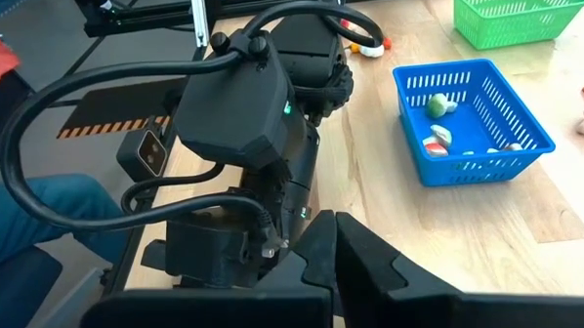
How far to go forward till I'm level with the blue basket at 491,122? 0.254 metres.
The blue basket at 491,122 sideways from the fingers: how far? Right by 0.195 metres.
